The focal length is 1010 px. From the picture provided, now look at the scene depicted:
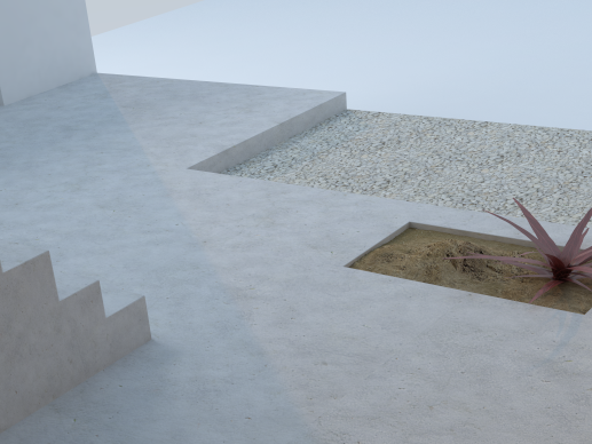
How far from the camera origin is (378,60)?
1106cm

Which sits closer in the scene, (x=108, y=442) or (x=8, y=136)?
(x=108, y=442)

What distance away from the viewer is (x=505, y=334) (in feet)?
11.8

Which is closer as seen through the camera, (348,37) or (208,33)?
(348,37)

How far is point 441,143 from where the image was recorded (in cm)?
608

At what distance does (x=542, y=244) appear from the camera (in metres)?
4.06

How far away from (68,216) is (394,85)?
546 cm

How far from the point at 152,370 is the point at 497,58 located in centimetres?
775

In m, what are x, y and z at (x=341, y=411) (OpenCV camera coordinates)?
(0.15, 0.60, 3.20)

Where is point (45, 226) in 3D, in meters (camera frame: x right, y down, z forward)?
(-1.25, 0.01, 5.04)

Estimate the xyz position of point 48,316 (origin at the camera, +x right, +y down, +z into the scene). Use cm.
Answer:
(-83, 31, 333)

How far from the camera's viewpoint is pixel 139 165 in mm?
5841

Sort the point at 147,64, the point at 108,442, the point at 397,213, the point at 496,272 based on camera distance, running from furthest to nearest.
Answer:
1. the point at 147,64
2. the point at 397,213
3. the point at 496,272
4. the point at 108,442

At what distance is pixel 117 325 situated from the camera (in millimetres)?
3614

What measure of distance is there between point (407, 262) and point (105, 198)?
6.10 feet

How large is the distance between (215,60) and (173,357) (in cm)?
854

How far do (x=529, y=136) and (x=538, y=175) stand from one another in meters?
0.67

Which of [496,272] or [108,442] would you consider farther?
[496,272]

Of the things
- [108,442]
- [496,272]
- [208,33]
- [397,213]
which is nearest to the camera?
[108,442]

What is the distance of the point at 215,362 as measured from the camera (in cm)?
357

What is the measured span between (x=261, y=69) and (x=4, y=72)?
416 cm

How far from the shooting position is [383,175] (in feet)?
18.5

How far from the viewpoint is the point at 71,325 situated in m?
3.42
